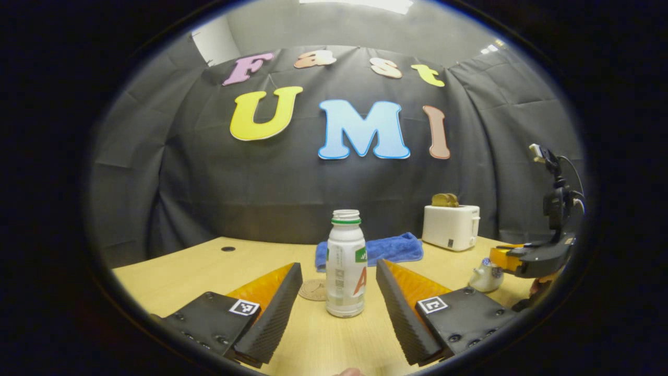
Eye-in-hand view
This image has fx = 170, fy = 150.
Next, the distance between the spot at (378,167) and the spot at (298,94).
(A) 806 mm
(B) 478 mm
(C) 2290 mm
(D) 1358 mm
B
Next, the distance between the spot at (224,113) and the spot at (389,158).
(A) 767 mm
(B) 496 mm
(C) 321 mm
A
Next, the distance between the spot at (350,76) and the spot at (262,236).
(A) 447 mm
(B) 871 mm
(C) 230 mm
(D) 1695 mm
B
